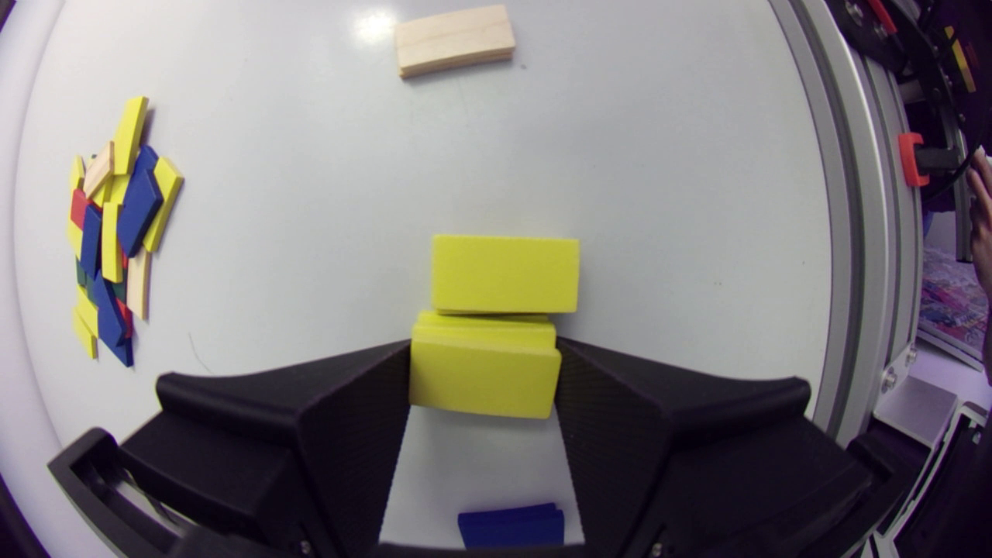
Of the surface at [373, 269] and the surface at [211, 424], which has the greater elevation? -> It's the surface at [211, 424].
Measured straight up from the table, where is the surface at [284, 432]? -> It's 73 mm up.
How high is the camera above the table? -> It's 114 mm up.
